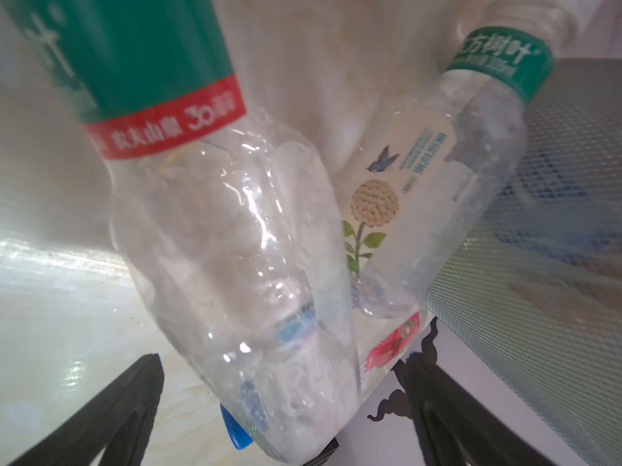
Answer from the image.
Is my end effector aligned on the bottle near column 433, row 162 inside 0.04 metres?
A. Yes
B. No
B

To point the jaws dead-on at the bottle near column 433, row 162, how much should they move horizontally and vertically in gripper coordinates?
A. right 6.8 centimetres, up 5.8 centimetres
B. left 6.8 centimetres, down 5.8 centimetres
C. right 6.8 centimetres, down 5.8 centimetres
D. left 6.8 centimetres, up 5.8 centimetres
A

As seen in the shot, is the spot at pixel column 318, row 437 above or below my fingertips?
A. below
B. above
A

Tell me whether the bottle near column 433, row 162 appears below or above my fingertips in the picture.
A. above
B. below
A

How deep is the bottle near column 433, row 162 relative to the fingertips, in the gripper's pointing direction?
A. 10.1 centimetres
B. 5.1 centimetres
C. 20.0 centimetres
B

